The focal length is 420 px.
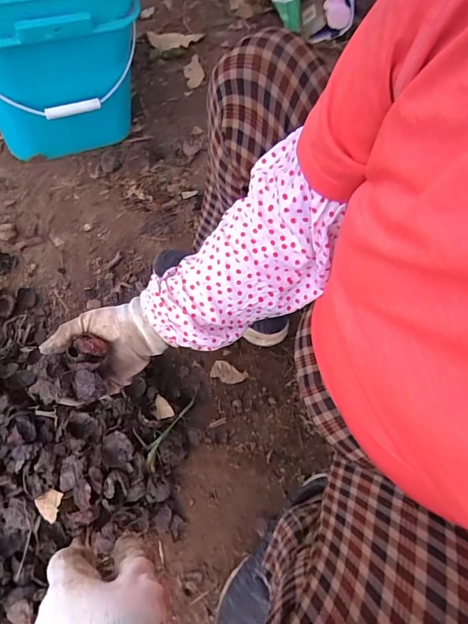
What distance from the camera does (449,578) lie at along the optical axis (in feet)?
0.995

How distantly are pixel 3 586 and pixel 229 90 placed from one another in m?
0.649

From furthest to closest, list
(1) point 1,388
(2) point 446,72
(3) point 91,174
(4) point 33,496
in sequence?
(3) point 91,174, (1) point 1,388, (4) point 33,496, (2) point 446,72

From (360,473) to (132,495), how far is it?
0.340m

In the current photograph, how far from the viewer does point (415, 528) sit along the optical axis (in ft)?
1.097

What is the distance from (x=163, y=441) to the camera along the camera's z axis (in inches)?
23.96

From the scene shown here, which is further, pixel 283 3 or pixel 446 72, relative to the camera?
pixel 283 3

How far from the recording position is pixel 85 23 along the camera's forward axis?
65.9 cm

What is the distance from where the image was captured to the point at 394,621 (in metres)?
0.278

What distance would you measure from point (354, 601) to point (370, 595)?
0.012 metres

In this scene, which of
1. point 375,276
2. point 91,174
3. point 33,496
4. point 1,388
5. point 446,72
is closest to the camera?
point 446,72

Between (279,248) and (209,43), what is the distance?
98.5 cm

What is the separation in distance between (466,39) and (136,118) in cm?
91.5

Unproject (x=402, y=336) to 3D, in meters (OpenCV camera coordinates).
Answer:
(0.103, 0.014, 0.263)

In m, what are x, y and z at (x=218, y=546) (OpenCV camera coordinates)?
(-0.024, 0.329, 0.599)

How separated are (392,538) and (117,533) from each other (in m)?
0.382

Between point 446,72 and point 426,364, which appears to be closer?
point 446,72

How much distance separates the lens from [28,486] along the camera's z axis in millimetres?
539

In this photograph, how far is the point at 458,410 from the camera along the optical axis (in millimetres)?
235

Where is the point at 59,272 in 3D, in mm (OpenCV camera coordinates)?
(-321, -72, 747)

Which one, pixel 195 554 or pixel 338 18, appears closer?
pixel 195 554

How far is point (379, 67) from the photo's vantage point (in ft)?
0.809

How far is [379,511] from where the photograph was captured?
13.87 inches
